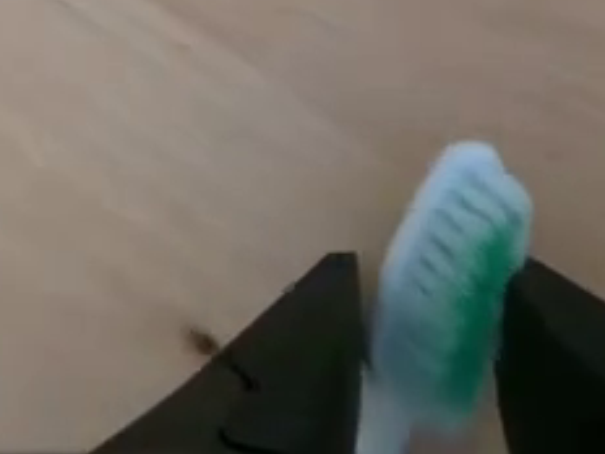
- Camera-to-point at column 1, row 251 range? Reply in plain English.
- It's roughly 4.7 inches from the lens.
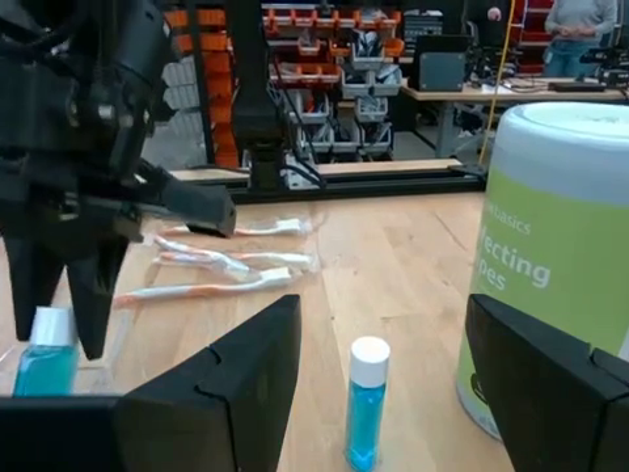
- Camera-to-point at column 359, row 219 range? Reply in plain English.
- It's roughly 24.0 inches from the lens.
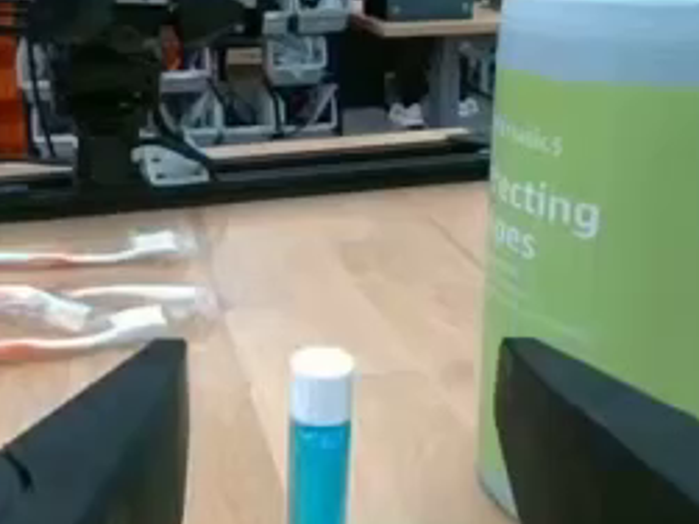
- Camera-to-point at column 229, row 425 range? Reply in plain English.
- It's roughly 17.3 inches from the lens.
